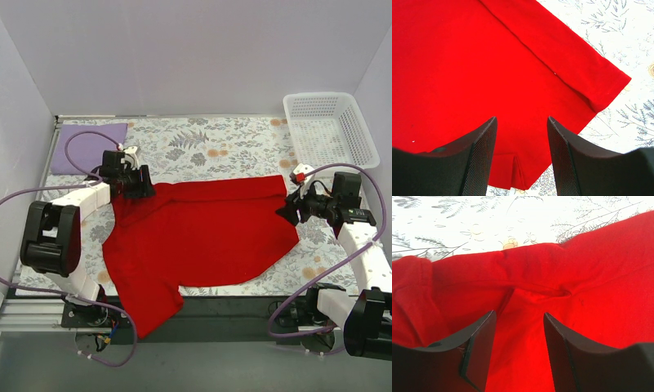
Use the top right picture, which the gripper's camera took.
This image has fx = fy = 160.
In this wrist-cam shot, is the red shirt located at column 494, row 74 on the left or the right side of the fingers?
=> left
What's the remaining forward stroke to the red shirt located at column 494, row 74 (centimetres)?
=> 13.8
